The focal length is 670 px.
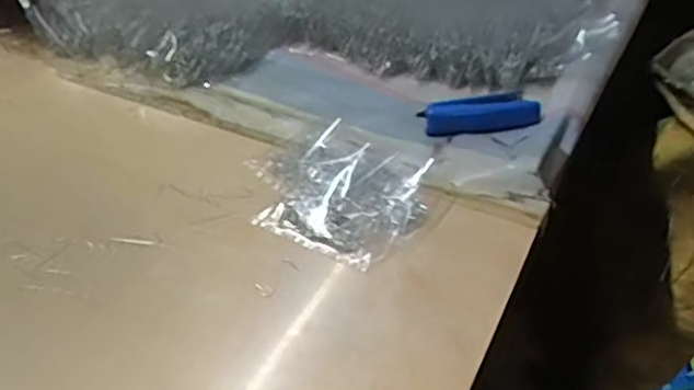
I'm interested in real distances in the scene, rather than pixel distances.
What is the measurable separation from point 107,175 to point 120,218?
55mm

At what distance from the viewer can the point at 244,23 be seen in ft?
2.158

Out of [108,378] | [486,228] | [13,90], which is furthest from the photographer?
[13,90]

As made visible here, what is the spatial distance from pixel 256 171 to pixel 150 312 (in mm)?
148

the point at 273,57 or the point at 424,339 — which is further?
the point at 273,57

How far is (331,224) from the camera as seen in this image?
18.53 inches

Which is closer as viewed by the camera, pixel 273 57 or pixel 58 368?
pixel 58 368

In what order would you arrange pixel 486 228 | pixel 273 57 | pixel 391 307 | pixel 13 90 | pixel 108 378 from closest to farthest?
pixel 108 378 < pixel 391 307 < pixel 486 228 < pixel 13 90 < pixel 273 57

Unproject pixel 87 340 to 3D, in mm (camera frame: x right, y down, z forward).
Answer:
(-152, 85, 393)

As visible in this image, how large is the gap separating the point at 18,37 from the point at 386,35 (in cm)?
36.9

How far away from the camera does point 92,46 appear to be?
0.640 m

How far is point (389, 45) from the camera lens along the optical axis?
0.655 metres

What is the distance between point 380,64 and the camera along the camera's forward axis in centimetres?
65.8

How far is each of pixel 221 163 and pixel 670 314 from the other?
61.7 centimetres

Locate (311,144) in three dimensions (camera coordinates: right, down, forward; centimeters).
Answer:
(-2.8, -4.1, 53.7)

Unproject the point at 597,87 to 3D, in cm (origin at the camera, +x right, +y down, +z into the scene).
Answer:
(23.5, -10.1, 63.1)

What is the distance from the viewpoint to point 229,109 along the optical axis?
583mm

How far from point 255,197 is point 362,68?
0.745 feet

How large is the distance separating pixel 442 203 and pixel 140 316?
22.8 centimetres

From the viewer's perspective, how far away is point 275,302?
0.420m

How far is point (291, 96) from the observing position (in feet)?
2.091

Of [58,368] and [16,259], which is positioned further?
[16,259]

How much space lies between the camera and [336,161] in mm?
515
